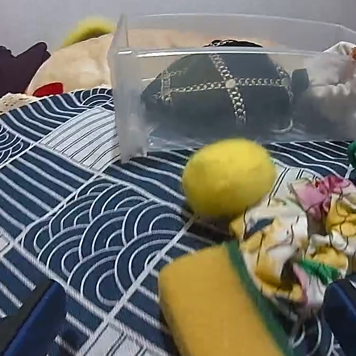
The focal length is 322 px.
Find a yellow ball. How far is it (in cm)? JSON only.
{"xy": [228, 176], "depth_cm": 14.6}
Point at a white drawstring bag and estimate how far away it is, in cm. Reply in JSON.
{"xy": [339, 93], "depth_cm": 20.6}
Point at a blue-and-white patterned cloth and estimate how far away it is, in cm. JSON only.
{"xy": [69, 189], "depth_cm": 19.4}
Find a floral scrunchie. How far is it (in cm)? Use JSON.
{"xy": [305, 235], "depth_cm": 12.9}
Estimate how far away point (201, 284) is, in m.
0.105
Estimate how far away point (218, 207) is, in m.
0.149
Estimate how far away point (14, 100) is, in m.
0.299
